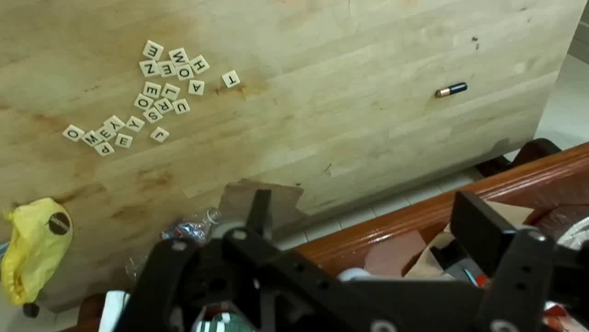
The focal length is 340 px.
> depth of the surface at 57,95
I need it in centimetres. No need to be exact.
about 41 cm
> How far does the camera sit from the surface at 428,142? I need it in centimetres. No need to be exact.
about 64 cm
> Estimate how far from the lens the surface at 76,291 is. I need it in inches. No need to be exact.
about 26 in
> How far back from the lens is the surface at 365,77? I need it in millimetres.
about 505 mm
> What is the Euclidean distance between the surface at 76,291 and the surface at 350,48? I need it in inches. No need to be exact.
about 26 in
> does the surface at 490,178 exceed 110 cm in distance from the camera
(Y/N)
N
